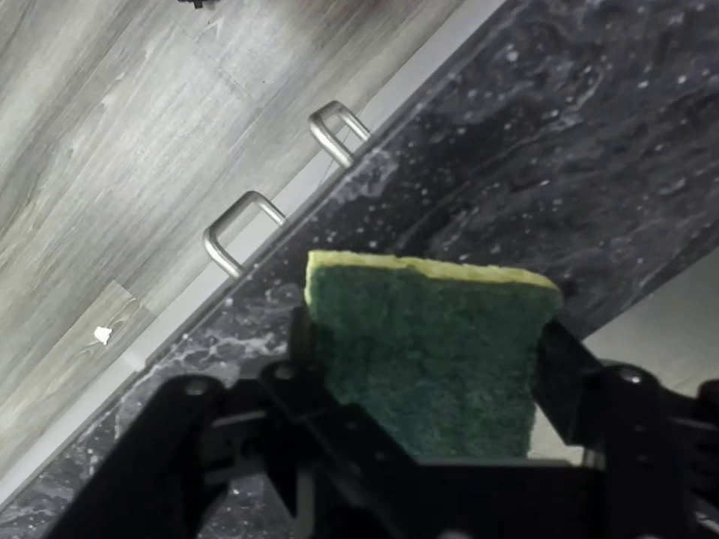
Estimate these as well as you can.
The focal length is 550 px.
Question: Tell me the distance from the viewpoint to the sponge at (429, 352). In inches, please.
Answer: Approximately 6.1 in

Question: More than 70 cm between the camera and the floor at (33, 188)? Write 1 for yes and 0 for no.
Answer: 1

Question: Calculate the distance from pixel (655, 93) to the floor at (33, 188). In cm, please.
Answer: Approximately 127.4 cm

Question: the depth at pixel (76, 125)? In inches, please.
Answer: Approximately 42.7 in

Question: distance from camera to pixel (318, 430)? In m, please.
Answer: Approximately 0.094 m

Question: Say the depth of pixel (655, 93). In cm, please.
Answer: Approximately 14.6 cm

